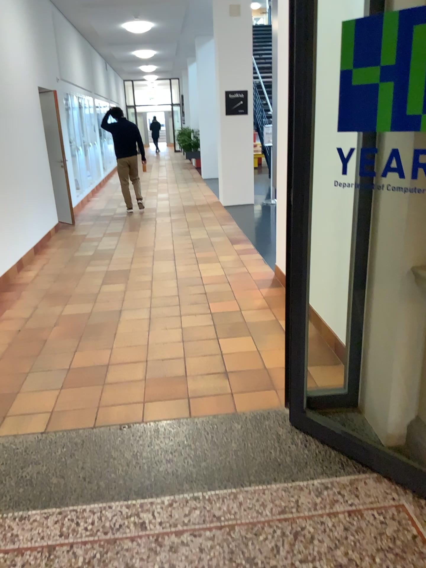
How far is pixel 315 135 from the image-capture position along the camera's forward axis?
305 cm

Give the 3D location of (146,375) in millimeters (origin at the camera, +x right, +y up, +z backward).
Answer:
(-411, -608, -2957)

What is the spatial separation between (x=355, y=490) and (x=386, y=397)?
0.45m

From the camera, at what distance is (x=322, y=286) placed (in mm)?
3381

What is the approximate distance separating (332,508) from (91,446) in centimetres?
116

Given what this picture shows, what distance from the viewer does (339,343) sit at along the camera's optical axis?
3217 millimetres

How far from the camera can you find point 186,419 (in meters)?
2.50

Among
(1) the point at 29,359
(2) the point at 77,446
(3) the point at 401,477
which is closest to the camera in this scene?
(3) the point at 401,477

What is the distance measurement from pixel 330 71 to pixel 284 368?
1.80 metres

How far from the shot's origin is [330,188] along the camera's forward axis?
124 inches

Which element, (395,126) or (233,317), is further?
(233,317)

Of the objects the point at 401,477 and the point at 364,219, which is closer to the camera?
the point at 401,477

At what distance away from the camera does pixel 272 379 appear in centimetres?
285

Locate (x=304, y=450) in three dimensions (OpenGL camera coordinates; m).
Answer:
(0.43, -0.81, -2.23)

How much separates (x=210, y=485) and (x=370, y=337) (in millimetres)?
1044

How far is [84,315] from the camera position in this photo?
398 centimetres

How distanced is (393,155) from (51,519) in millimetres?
1912

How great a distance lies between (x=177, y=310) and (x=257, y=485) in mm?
2097

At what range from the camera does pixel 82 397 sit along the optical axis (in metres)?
2.74

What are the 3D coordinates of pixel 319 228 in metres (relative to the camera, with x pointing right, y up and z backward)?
(0.75, 0.34, -3.29)

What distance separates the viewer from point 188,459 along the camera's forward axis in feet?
7.23

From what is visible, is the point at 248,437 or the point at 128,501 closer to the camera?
the point at 128,501

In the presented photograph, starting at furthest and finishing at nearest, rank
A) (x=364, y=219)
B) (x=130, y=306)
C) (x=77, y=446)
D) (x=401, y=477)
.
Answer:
(x=130, y=306) > (x=77, y=446) > (x=364, y=219) > (x=401, y=477)
